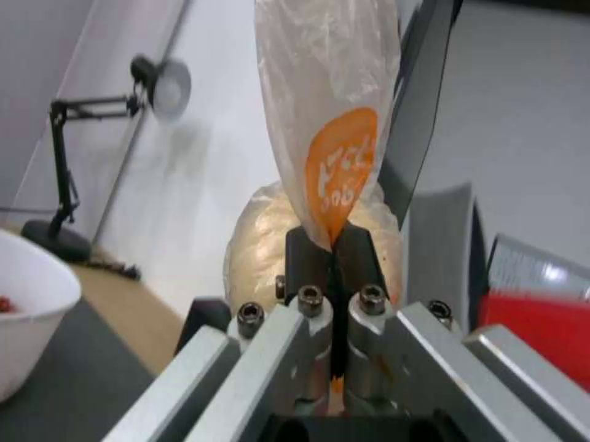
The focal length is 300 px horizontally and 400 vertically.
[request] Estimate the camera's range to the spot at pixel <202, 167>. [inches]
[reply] The camera is 33.8 inches from the spot at pixel <202, 167>.
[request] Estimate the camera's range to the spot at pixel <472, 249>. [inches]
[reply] The camera is 52.9 inches from the spot at pixel <472, 249>.
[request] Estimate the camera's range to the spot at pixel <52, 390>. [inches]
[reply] The camera is 15.2 inches from the spot at pixel <52, 390>.
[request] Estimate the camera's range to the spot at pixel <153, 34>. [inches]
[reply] The camera is 37.6 inches from the spot at pixel <153, 34>.
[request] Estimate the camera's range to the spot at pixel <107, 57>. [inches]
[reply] The camera is 39.7 inches from the spot at pixel <107, 57>.
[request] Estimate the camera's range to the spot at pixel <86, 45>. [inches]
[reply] The camera is 41.2 inches from the spot at pixel <86, 45>.
